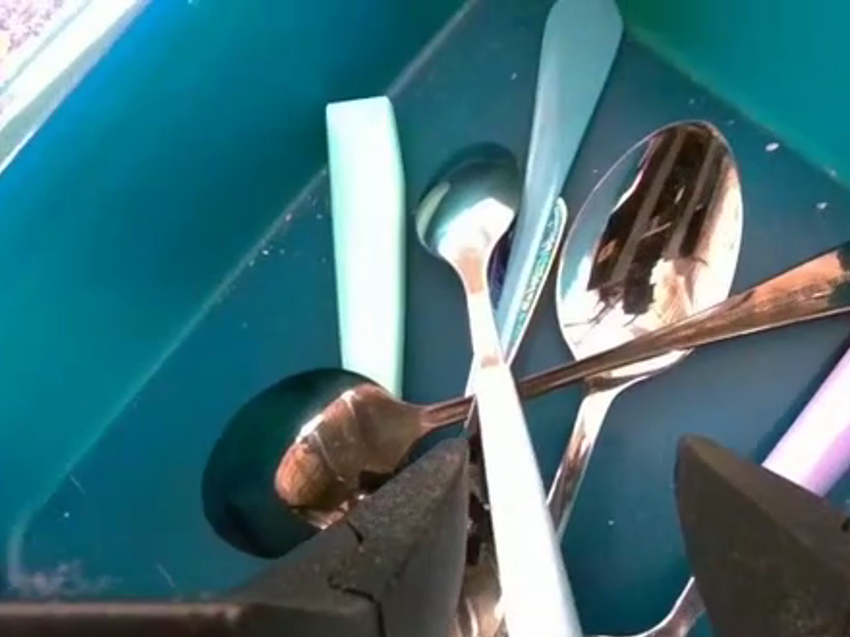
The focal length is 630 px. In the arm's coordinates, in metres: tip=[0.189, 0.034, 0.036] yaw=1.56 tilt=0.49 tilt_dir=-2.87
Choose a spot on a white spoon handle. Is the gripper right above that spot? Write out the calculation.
White spoon handle: at (520, 522)
Spot straight below the gripper: (585, 452)
Offset right in the image ≈ -0.013 m
Offset up in the image ≈ -0.013 m
Image right, in the arm's axes = (cos(yaw), sin(yaw)) = (cos(1.56), sin(1.56)) = (0.011, 1.000)
Image up, in the arm's axes = (-sin(yaw), cos(yaw)) = (-1.000, 0.011)
Move = offset right × image right + offset up × image up = -0.013 × (0.011, 1.000) + (-0.013) × (-1.000, 0.011) = (0.013, -0.013) m
Goal = tip + move = (0.189, 0.034) + (0.013, -0.013) = (0.202, 0.021) m
Distance to move = √(0.013² + (-0.013)²) = 0.018 m
Lined up (within 0.02 m)? 0.018 < 0.02, so yes
